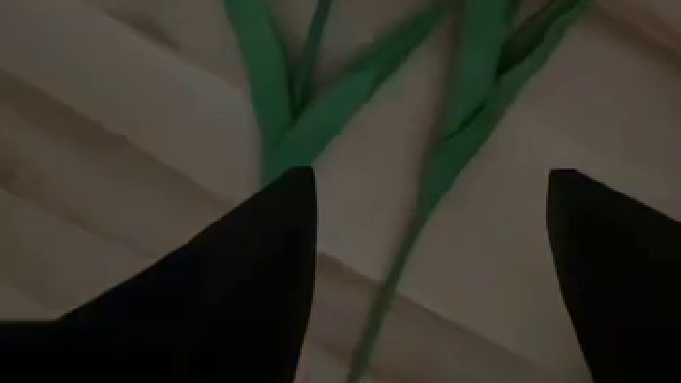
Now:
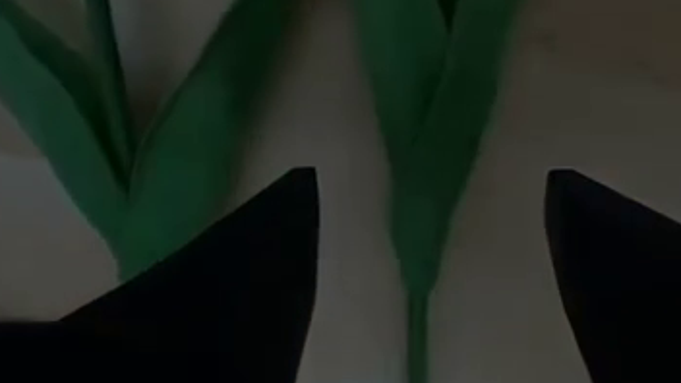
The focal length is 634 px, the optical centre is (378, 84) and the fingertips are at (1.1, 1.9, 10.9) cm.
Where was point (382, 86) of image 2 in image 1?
[446, 102]
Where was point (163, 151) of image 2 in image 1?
[322, 104]
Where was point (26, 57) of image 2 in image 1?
[270, 34]
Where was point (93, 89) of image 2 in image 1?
[292, 60]
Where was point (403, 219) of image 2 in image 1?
[427, 169]
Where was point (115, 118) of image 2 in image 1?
[301, 79]
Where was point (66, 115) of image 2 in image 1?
[277, 70]
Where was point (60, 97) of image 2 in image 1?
[278, 61]
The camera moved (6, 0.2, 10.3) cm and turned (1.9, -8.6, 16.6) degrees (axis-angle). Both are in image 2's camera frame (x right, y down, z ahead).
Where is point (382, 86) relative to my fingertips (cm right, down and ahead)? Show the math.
Match in image 1: (446, 102)
Lens distortion: small
With the camera's turn undone = (446, 102) rotated by (-1.9, 8.6, -16.6) degrees = (549, 89)
Parallax in x = 549 - 382 = 167 px
Pixels from centre = 549 - 378 = 171 px
Depth = (focal length * move right - pixels from centre * move ahead) / parallax = (634 * 6 - 171 * 10.3) / 167 = (3804 - 1761.3) / 167 = 2042.7 / 167 = 12.2 cm
Right of the camera = (x - centre x) * depth / focal length = (382 - 378) * 12.2 / 634 = 0.1 cm
Down from the camera = (y - centre y) * depth / focal length = (86 - 84) * 12.2 / 634 = 0.0 cm
Offset = (right, down, depth) - fingertips = (0.1, 0.0, 12.2) - (1.1, 1.9, 10.9) = (-1.0, -1.9, 1.3) cm
Is that point where the fingertips would close? no
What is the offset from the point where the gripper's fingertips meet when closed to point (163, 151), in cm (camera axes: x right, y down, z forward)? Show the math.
Match in image 1: (322, 104)
Lens distortion: small
With the camera's turn undone = (322, 104) rotated by (-1.9, 8.6, -16.6) degrees = (427, 126)
Parallax in x = 427 - 163 = 264 px
Pixels from centre = 427 - 378 = 49 px
Depth = (focal length * move right - pixels from centre * move ahead) / parallax = (634 * 6 - 49 * 10.3) / 264 = (3804 - 504.7) / 264 = 3299.3 / 264 = 12.5 cm
Right of the camera = (x - centre x) * depth / focal length = (163 - 378) * 12.5 / 634 = -4.2 cm
Down from the camera = (y - centre y) * depth / focal length = (151 - 84) * 12.5 / 634 = 1.3 cm
Offset = (right, down, depth) - fingertips = (-4.2, 1.3, 12.5) - (1.1, 1.9, 10.9) = (-5.3, -0.6, 1.6) cm
Is that point where the fingertips would close? no
